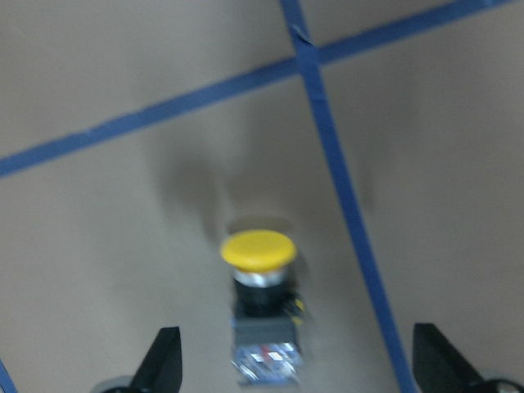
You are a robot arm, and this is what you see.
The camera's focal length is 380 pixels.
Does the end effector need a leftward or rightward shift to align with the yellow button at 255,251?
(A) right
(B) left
B
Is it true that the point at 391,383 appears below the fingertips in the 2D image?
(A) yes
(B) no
A
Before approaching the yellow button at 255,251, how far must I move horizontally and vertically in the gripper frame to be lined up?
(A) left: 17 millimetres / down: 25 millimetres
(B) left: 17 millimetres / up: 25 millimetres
B
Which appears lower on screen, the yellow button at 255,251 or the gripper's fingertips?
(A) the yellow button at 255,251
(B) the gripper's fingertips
B
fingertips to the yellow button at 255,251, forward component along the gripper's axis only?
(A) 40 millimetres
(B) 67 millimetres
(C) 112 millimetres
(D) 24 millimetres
A
